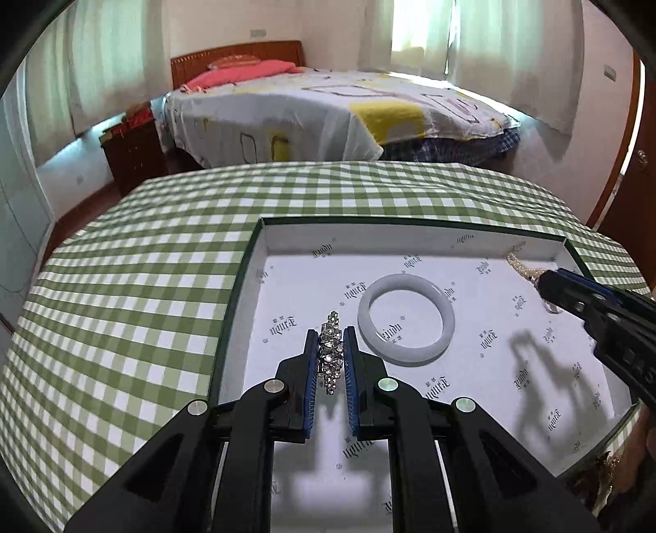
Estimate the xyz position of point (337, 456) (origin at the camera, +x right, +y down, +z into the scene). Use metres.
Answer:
(0.003, 0.098, 0.110)

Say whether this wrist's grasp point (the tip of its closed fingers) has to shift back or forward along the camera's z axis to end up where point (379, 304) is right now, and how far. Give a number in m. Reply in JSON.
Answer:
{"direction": "forward", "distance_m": 0.046}

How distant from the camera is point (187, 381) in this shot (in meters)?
0.135

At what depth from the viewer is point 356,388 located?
0.253 ft

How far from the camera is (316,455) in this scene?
11.0 cm

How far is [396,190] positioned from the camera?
28.4 centimetres

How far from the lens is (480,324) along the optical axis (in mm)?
164

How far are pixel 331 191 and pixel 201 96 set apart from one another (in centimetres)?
109.9

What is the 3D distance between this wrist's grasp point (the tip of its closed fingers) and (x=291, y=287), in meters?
0.068

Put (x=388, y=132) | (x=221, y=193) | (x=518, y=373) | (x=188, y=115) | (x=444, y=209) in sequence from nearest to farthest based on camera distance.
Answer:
(x=518, y=373) < (x=444, y=209) < (x=221, y=193) < (x=388, y=132) < (x=188, y=115)

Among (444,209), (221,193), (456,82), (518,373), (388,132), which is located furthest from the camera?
(456,82)

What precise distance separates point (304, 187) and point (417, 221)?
6.20 inches

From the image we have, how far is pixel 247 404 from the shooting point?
65mm

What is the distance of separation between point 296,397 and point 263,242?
0.146 meters

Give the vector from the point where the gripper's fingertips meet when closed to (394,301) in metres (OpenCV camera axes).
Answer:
(0.046, -0.016, 0.048)

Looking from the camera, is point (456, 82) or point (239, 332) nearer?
point (239, 332)

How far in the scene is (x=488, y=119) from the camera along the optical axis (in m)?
0.833

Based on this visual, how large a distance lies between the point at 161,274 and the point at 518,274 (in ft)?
1.124

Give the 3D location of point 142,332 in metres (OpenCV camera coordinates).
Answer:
(-0.150, 0.046, 0.155)

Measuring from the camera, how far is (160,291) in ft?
0.601

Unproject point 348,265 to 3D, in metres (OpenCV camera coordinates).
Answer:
(0.014, -0.007, 0.202)

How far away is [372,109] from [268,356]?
17.60 inches

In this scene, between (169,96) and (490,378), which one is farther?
(169,96)

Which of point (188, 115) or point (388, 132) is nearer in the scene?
point (388, 132)

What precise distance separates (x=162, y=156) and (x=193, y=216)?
72.45 inches

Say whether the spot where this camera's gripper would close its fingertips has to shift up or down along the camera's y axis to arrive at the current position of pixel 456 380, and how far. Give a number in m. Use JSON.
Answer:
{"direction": "down", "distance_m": 0.033}

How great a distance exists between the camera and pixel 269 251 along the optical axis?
209mm
